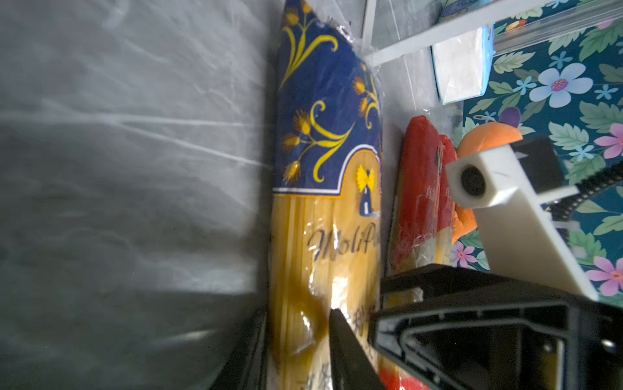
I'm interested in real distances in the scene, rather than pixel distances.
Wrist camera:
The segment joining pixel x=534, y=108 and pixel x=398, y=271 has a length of 0.617 metres.
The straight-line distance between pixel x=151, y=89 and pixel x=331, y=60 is 0.064 metres.
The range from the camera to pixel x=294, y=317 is 0.082 metres.
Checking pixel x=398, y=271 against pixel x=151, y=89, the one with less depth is pixel x=151, y=89.
